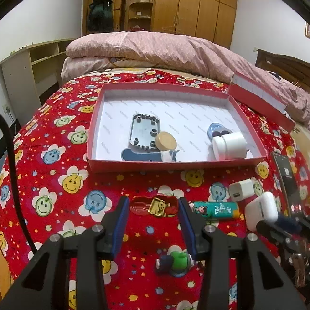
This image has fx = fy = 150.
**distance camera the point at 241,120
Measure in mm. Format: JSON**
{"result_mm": 264}

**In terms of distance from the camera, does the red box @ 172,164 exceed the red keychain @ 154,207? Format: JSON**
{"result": true}

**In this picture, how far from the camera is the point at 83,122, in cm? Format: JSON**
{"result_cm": 22}

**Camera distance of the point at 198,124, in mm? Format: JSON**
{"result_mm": 254}

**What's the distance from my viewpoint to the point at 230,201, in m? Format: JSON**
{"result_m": 0.18}

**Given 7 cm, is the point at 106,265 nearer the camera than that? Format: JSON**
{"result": false}

